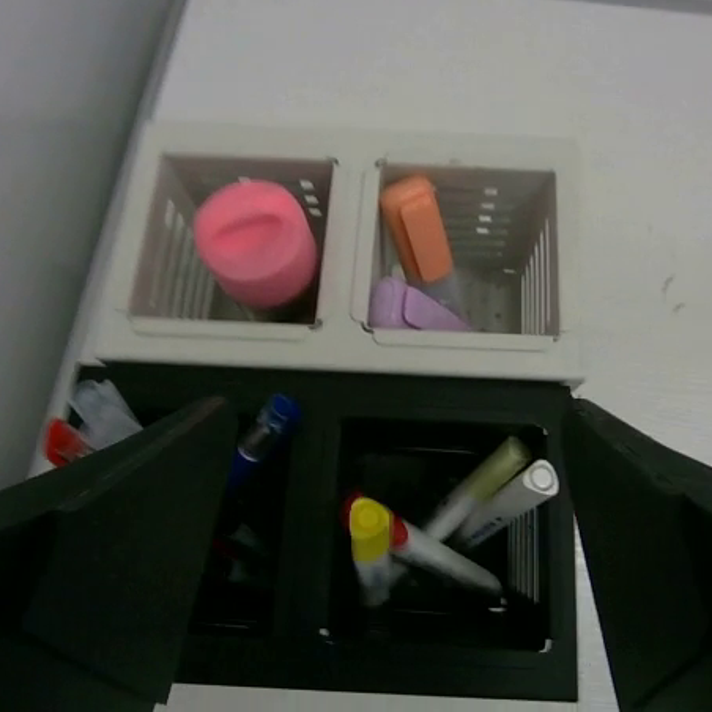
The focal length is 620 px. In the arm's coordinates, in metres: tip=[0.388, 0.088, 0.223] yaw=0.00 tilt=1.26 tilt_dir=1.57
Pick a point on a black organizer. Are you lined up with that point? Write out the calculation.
Black organizer: at (312, 649)
Where the gripper would land if it went straight down: (410, 507)
Offset right in the picture: about -0.030 m
Offset up in the picture: about -0.059 m
Picture right, in the arm's axes = (cos(yaw), sin(yaw)) = (cos(0.00), sin(0.00)) = (1.000, 0.000)
Picture up, in the arm's axes = (-sin(yaw), cos(yaw)) = (0.000, 1.000)
Move = offset right * picture right + offset up * picture up = -0.030 * (1.000, 0.000) + (-0.059) * (0.000, 1.000) = (-0.030, -0.059) m
Goal = tip + move = (0.388, 0.088) + (-0.030, -0.059) = (0.358, 0.029) m
Length of the move = sqrt((-0.030)^2 + (-0.059)^2) = 0.066 m
Lined up (within 0.02 m)? 0.066 >= 0.02, so no
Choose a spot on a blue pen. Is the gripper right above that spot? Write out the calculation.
Blue pen: at (267, 429)
Where the gripper would land if it went straight down: (410, 507)
Offset right in the picture: about -0.048 m
Offset up in the picture: about 0.012 m
Picture right, in the arm's axes = (cos(yaw), sin(yaw)) = (cos(0.00), sin(0.00)) = (1.000, 0.000)
Picture up, in the arm's axes = (-sin(yaw), cos(yaw)) = (0.000, 1.000)
Move = offset right * picture right + offset up * picture up = -0.048 * (1.000, 0.000) + 0.012 * (0.000, 1.000) = (-0.048, 0.012) m
Goal = tip + move = (0.388, 0.088) + (-0.048, 0.012) = (0.340, 0.100) m
Length of the move = sqrt((-0.048)^2 + 0.012^2) = 0.049 m
Lined up (within 0.02 m)? 0.049 >= 0.02, so no
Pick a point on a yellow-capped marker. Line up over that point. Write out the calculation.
Yellow-capped marker: at (369, 533)
Where the gripper would land if it went straight down: (410, 507)
Offset right in the picture: about -0.011 m
Offset up in the picture: about -0.023 m
Picture right, in the arm's axes = (cos(yaw), sin(yaw)) = (cos(0.00), sin(0.00)) = (1.000, 0.000)
Picture up, in the arm's axes = (-sin(yaw), cos(yaw)) = (0.000, 1.000)
Move = offset right * picture right + offset up * picture up = -0.011 * (1.000, 0.000) + (-0.023) * (0.000, 1.000) = (-0.011, -0.023) m
Goal = tip + move = (0.388, 0.088) + (-0.011, -0.023) = (0.377, 0.065) m
Length of the move = sqrt((-0.011)^2 + (-0.023)^2) = 0.025 m
Lined up before the move (within 0.02 m)? 0.025 >= 0.02, so no
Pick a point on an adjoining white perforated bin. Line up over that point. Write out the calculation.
Adjoining white perforated bin: at (355, 334)
Where the gripper would land if it went straight down: (410, 507)
Offset right in the picture: about -0.018 m
Offset up in the picture: about 0.050 m
Picture right, in the arm's axes = (cos(yaw), sin(yaw)) = (cos(0.00), sin(0.00)) = (1.000, 0.000)
Picture up, in the arm's axes = (-sin(yaw), cos(yaw)) = (0.000, 1.000)
Move = offset right * picture right + offset up * picture up = -0.018 * (1.000, 0.000) + 0.050 * (0.000, 1.000) = (-0.018, 0.050) m
Goal = tip + move = (0.388, 0.088) + (-0.018, 0.050) = (0.370, 0.138) m
Length of the move = sqrt((-0.018)^2 + 0.050^2) = 0.053 m
Lined up before the move (within 0.02 m)? 0.053 >= 0.02, so no
